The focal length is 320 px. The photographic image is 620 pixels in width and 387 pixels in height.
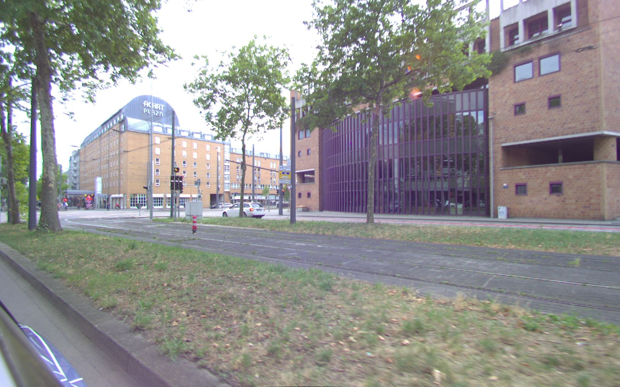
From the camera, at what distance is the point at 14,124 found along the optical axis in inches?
758

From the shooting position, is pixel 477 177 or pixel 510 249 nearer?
pixel 510 249

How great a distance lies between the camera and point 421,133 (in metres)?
32.1

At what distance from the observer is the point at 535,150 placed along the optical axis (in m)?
30.0

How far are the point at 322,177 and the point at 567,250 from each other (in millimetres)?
40146

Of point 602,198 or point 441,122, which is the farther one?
point 441,122

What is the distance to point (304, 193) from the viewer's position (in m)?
50.8

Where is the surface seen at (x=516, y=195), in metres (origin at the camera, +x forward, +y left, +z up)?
(27.14, -17.77, -0.29)

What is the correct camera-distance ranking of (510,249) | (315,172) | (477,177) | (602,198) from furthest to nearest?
(315,172), (477,177), (602,198), (510,249)

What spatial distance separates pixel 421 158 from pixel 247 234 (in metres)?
26.8

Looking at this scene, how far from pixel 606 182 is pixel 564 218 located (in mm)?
3516

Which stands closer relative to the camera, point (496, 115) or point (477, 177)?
point (496, 115)

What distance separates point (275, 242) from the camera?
11.9 meters

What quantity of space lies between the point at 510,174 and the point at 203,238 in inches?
1030

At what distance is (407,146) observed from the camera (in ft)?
108

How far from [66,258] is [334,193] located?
36.5 m

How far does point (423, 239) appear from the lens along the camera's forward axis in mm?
11360

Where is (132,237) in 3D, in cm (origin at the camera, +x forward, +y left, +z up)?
(1451, 777, -197)

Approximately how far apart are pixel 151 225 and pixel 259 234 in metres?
11.9

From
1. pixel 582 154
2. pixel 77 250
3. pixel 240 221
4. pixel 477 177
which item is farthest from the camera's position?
pixel 582 154

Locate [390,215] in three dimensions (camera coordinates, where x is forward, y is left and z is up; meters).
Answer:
(33.90, -8.96, -2.37)

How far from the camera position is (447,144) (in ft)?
101

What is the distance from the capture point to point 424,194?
3194 cm
